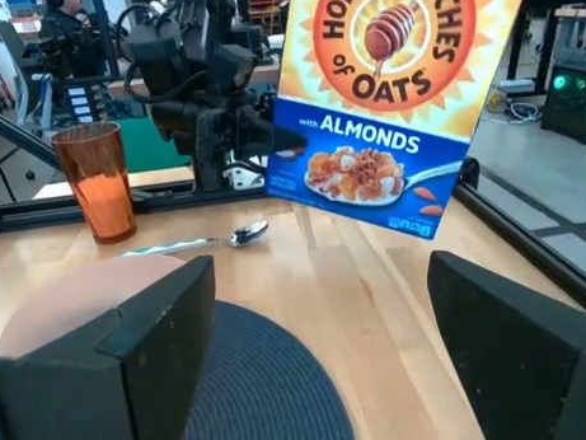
range to the box at [378, 122] from gripper tips = 337 millimeters
